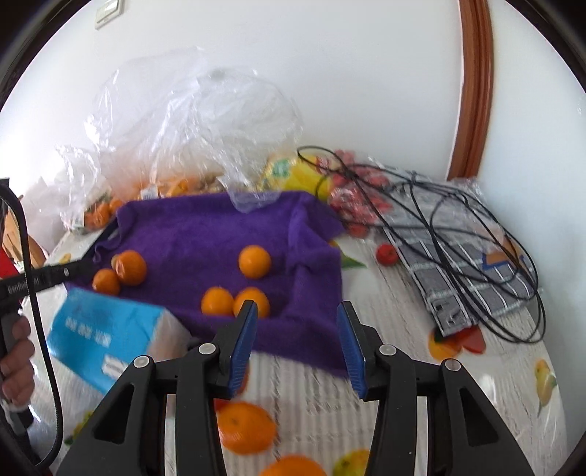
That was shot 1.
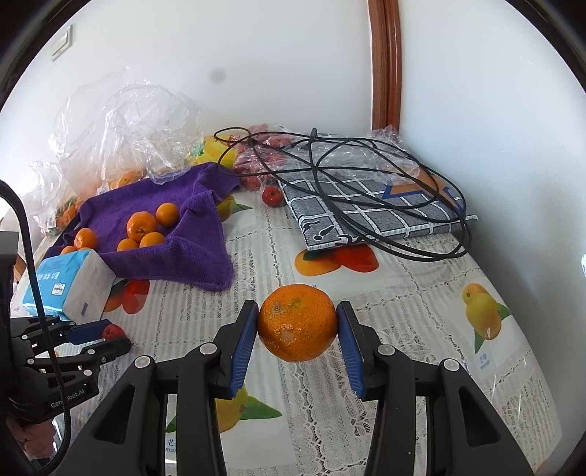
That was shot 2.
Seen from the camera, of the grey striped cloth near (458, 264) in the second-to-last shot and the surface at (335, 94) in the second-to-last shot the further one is the surface at (335, 94) in the second-to-last shot.
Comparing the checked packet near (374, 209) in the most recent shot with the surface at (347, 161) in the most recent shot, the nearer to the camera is the checked packet near (374, 209) in the most recent shot.
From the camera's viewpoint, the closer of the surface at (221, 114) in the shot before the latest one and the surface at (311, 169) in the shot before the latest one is the surface at (221, 114) in the shot before the latest one.
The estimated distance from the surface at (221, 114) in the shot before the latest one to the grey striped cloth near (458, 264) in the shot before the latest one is 34.2 centimeters.
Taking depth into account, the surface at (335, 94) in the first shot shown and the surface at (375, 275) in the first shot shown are 34.1 centimeters apart.
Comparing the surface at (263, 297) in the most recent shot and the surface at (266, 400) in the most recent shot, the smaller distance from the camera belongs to the surface at (266, 400) in the most recent shot.
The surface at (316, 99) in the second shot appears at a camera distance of 43.6 centimeters.
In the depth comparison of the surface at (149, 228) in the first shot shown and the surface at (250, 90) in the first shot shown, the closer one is the surface at (250, 90) in the first shot shown.
